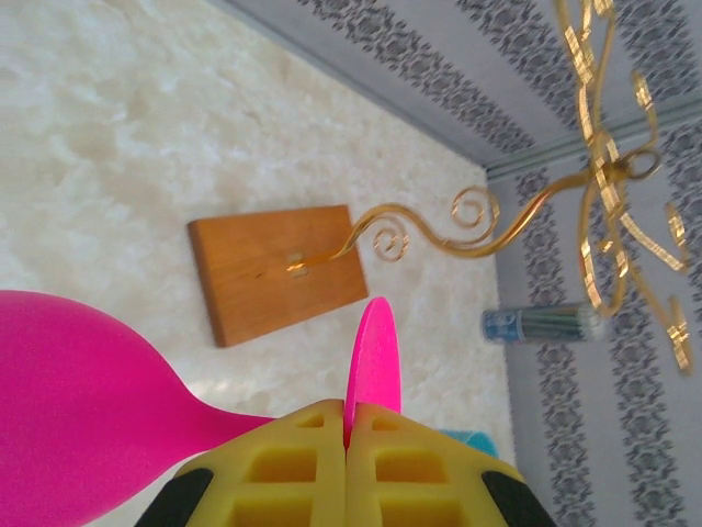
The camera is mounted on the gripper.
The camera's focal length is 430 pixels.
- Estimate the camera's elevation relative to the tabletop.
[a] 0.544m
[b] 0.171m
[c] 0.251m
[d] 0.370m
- d
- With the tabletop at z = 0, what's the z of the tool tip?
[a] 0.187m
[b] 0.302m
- b
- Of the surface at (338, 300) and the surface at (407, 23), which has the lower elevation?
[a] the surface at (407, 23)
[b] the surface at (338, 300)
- b
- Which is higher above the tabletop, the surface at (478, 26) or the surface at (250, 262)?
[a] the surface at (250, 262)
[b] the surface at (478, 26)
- b
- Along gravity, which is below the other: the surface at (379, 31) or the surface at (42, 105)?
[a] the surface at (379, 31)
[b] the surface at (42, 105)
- b
